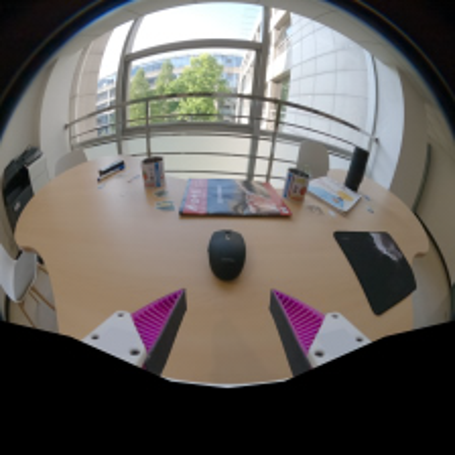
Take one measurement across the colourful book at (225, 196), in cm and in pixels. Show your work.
Physical size ≈ 27.4 cm
Edges: (184, 196), (281, 198)
Size in pixels = √((281 - 184)² + (198 - 196)²) = 97 px
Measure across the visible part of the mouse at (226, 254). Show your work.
Physical size ≈ 5.4 cm
Edges: (210, 254), (244, 254)
Size in pixels = 244 - 210 = 34 px
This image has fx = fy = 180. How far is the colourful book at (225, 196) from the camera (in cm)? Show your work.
Depth = focal length · physical size / size in pixels = 180 · 27.4 / 97 = 50.8 cm
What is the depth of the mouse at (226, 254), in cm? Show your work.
Depth = focal length · physical size / size in pixels = 180 · 5.4 / 34 = 28.6 cm
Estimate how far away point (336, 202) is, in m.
0.518
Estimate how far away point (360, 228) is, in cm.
42.7
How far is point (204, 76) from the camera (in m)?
1.250
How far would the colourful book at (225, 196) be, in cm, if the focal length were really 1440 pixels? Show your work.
Depth = focal length · physical size / size in pixels = 1440 · 27.4 / 97 = 406.8 cm
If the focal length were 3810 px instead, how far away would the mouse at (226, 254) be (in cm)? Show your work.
Depth = focal length · physical size / size in pixels = 3810 · 5.4 / 34 = 605.1 cm
